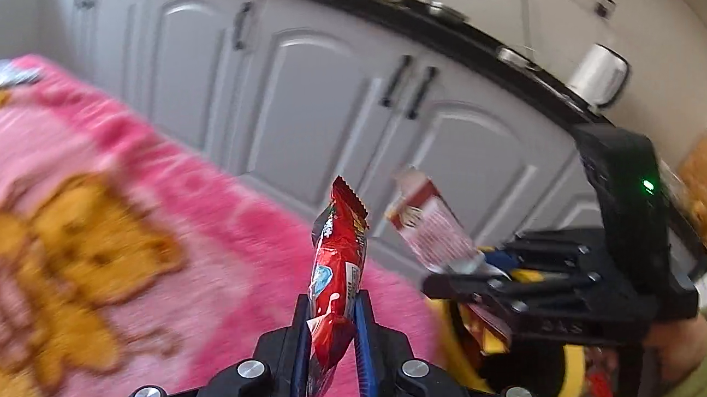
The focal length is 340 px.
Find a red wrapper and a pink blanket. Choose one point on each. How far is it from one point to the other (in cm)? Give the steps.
Red wrapper: pixel (339, 259), depth ≈ 12.6 cm
Pink blanket: pixel (72, 259), depth ≈ 19.5 cm
Gap in the image plane ≈ 19.4 cm
Depth gap = 19.5 - 12.6 = 6.9 cm
Total distance = √(gap in the image plane² + depth gap²) = √(19.4² + 6.9²) = 20.6 cm
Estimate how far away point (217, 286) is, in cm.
23.1
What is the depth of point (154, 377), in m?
0.168
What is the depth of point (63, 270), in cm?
18.6
